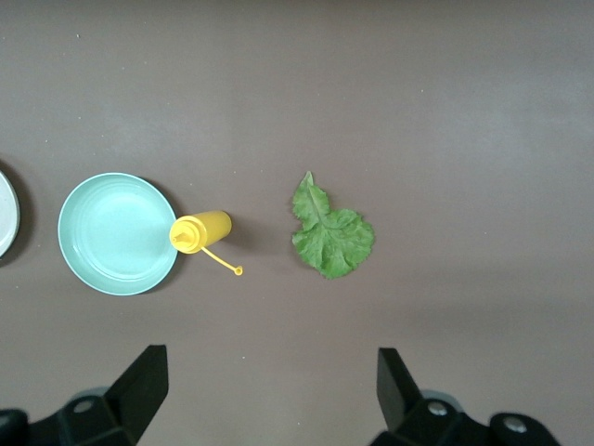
Given 50 inches, is pixel (385, 332) nearer the camera than that?
1: No 2: Yes
2: Yes

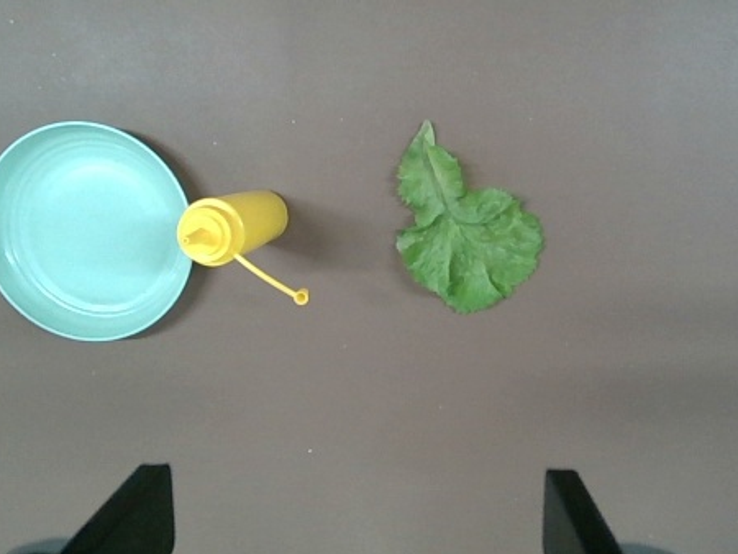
Given 30 inches, is pixel (166, 377) nearer the camera than that?
1: No 2: Yes
2: Yes

